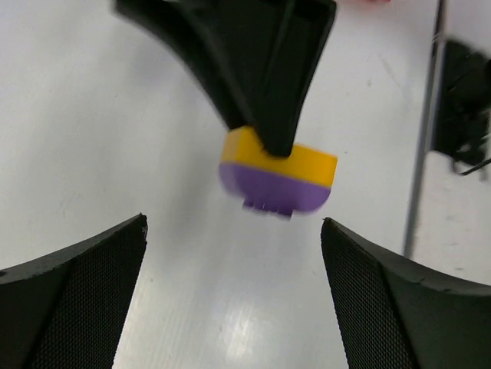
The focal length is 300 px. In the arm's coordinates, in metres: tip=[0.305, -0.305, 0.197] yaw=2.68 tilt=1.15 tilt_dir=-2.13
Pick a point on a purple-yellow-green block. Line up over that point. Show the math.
Purple-yellow-green block: at (288, 184)
Spot straight below the gripper: (203, 245)
Error right in the image ≈ 0.033 m
Error up in the image ≈ 0.023 m
Image right, in the arm's axes = (cos(yaw), sin(yaw)) = (cos(2.68), sin(2.68)) = (-0.895, 0.445)
Image up, in the arm's axes = (-sin(yaw), cos(yaw)) = (-0.445, -0.895)
Move = error right * image right + error up * image up = 0.033 * (-0.895, 0.445) + 0.023 * (-0.445, -0.895) = (-0.040, -0.006) m
Target = tip + move = (0.305, -0.305) + (-0.040, -0.006) = (0.265, -0.311) m
Length of the move = sqrt((-0.040)^2 + (-0.006)^2) = 0.040 m
Already lined up (within 0.02 m)? 0.040 >= 0.02, so no
